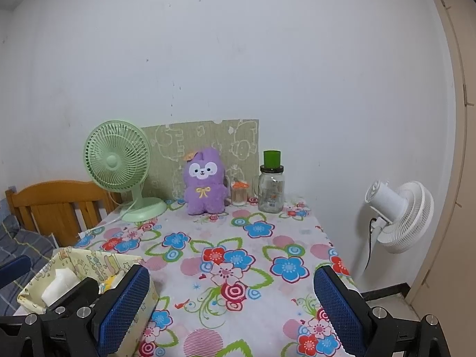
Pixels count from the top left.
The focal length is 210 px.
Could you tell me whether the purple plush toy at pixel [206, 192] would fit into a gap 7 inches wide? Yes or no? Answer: Yes.
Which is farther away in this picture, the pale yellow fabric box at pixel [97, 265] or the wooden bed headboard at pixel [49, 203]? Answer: The wooden bed headboard.
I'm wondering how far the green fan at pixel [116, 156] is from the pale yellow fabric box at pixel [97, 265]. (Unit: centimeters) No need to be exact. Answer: Roughly 32 centimeters.
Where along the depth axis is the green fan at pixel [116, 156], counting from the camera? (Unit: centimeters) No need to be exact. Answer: Roughly 51 centimeters.
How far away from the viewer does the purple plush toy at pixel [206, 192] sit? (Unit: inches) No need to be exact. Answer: Roughly 26 inches.
